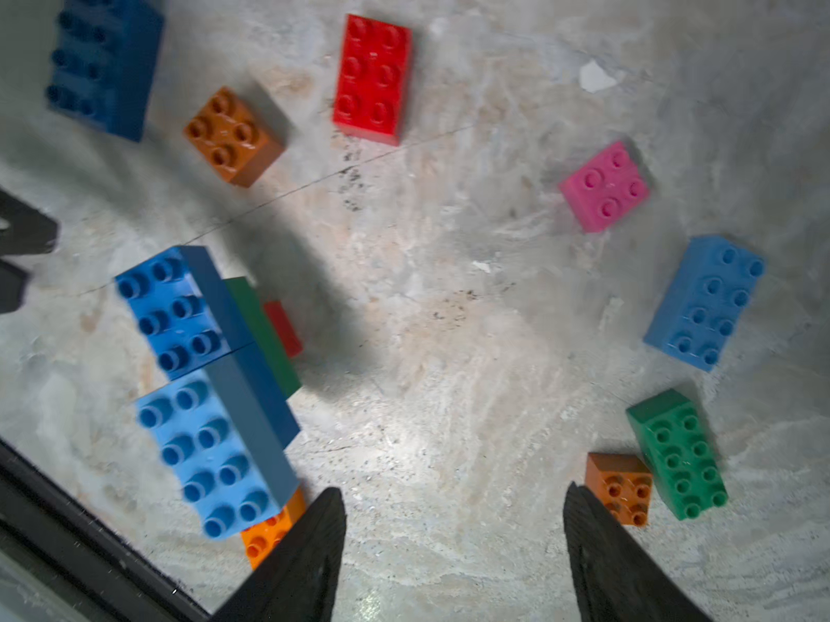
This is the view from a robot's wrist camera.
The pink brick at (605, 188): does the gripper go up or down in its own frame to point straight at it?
up
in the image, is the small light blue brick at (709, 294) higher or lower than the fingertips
Higher.
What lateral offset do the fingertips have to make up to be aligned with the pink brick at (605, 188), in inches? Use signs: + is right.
+3.2
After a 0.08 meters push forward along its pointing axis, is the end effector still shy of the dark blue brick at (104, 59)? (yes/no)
Yes.
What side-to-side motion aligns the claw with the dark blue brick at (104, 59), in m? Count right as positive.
-0.166
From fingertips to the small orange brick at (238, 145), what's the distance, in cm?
18.4
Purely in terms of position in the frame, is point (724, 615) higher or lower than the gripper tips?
Lower.
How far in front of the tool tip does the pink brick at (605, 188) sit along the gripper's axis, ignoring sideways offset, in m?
0.124
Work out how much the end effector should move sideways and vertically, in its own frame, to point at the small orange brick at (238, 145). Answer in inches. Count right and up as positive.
-4.2, +3.0
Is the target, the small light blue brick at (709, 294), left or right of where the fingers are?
right
